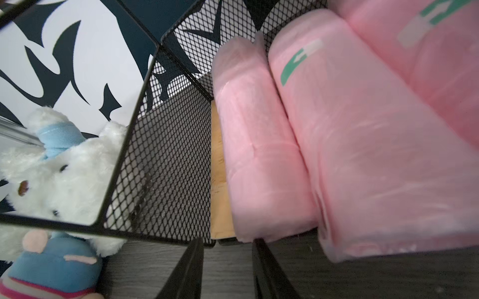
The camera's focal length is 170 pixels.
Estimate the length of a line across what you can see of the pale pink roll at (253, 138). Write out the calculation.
Real span ≈ 4.2 cm
Opposite edges: (223, 147), (291, 129)
Span in pixels = sqrt((291 - 223)^2 + (147 - 129)^2) = 70 px
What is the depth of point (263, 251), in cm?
8.1
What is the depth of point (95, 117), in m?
0.431
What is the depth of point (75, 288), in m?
0.182
